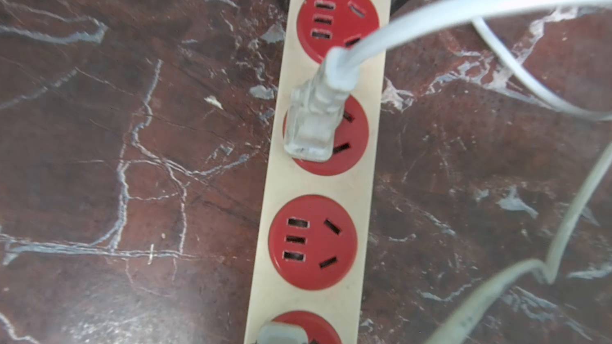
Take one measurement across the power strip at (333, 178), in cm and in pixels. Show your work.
Real size ≈ 4.4 cm
Opposite edges: (267, 172), (372, 182)
Apparent size = √((372 - 267)² + (182 - 172)²) = 105 px
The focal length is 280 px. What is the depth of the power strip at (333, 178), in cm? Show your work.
Depth = focal length × real size / apparent size = 280 × 4.4 / 105 = 11.7 cm
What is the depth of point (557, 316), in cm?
15.9
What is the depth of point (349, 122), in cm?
11.5
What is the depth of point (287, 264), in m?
0.112
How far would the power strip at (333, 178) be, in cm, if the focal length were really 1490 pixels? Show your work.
Depth = focal length × real size / apparent size = 1490 × 4.4 / 105 = 62.4 cm
